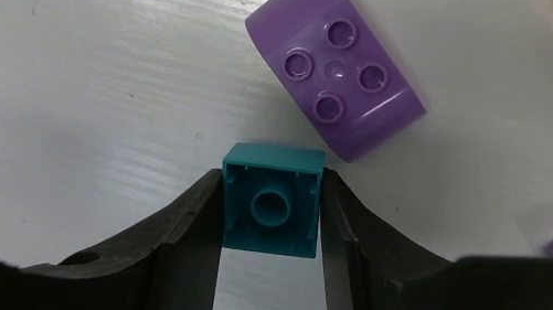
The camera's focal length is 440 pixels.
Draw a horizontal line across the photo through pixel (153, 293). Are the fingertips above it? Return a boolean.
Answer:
True.
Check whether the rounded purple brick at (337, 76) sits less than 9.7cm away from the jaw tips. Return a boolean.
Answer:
True
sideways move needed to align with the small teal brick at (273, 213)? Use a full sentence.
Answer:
Taken left-right from the claw, the small teal brick at (273, 213) is located 0.1cm to the right.
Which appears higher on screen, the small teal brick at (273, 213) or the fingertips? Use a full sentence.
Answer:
In the photo, the fingertips appear higher than the small teal brick at (273, 213).
